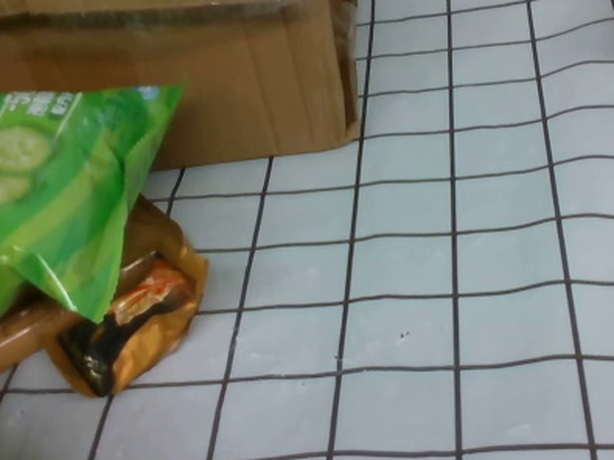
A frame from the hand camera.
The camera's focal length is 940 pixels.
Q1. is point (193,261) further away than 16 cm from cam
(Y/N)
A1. Y.

